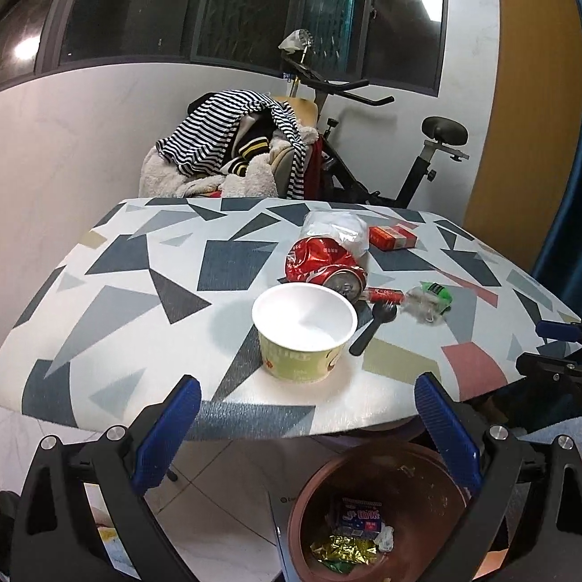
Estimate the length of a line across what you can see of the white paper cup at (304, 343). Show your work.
Real span ≈ 9.2 cm
Edges: (304, 282), (304, 383)
Span in pixels = 383 - 282 = 101 px
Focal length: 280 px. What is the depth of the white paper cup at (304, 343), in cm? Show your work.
Distance from the camera = focal length · real span / span in pixels = 280 · 9.2 / 101 = 25.5 cm
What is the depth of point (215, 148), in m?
0.808
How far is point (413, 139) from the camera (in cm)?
116.1
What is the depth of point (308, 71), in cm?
101.7
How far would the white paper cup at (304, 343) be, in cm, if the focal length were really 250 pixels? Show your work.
Distance from the camera = focal length · real span / span in pixels = 250 · 9.2 / 101 = 22.8 cm
